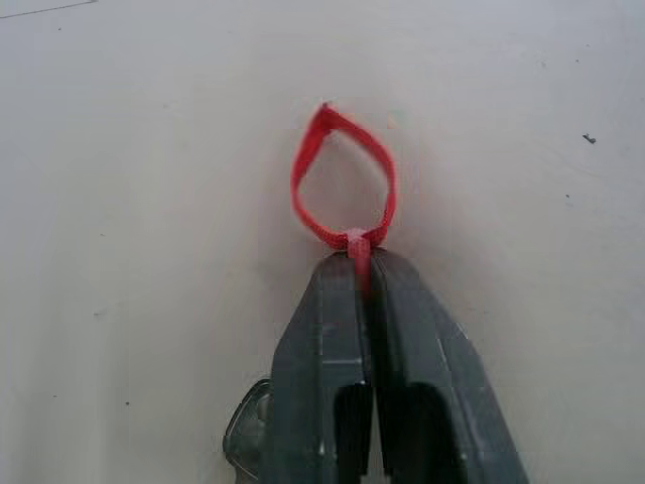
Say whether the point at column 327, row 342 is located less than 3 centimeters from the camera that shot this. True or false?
False.
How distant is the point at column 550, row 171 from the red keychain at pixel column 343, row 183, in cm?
5.7 centimeters.
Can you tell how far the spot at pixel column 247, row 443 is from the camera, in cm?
8.4 centimeters.
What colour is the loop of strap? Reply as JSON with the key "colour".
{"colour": "red"}
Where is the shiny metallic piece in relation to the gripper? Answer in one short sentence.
It is next to the gripper's left jaw, partly hidden by it.
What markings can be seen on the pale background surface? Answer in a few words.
small dark specks
